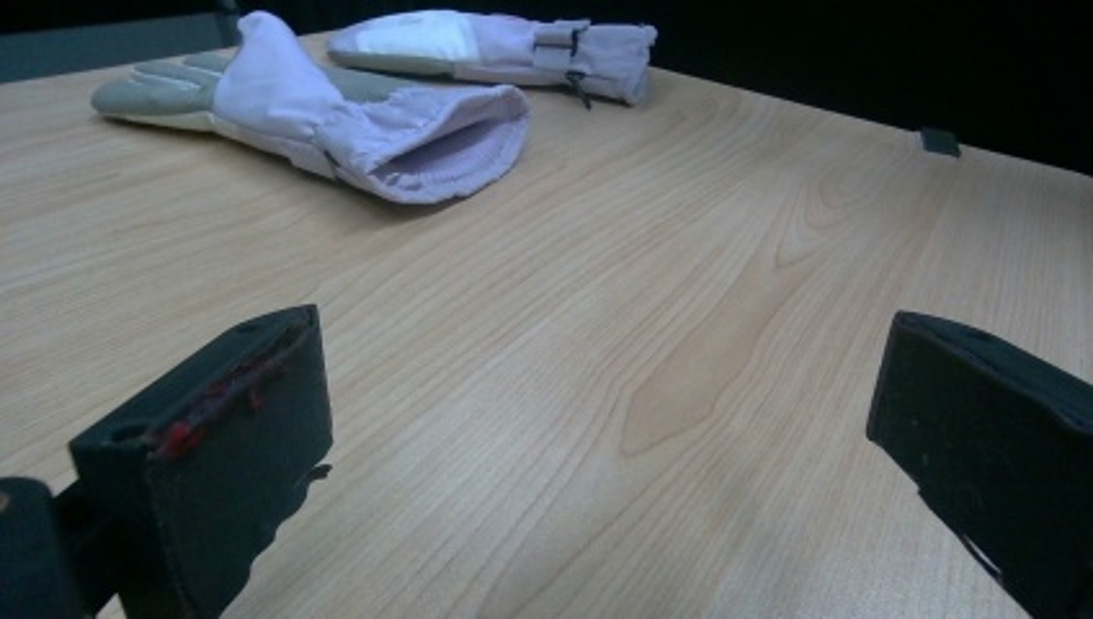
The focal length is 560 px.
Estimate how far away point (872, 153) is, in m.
0.347
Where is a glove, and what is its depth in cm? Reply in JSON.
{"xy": [465, 45], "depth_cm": 39.6}
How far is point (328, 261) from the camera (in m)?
0.224
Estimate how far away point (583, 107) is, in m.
0.390
